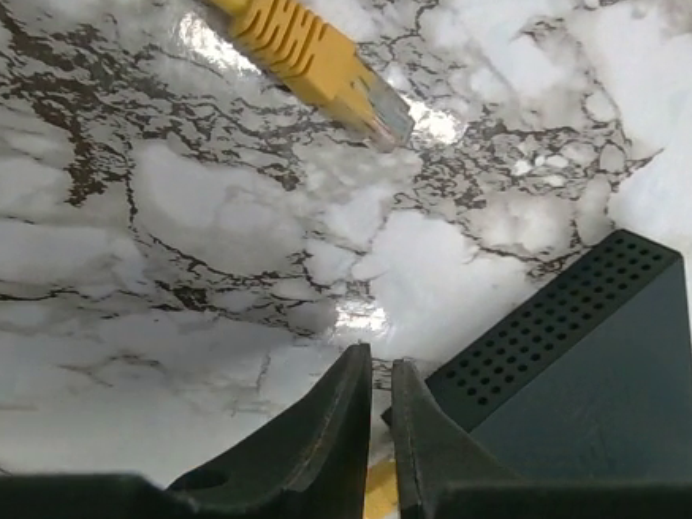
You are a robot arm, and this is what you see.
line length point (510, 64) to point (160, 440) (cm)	12.5
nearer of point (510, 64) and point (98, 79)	point (98, 79)
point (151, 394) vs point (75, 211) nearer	point (75, 211)
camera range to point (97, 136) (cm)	11.9
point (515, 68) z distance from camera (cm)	15.4
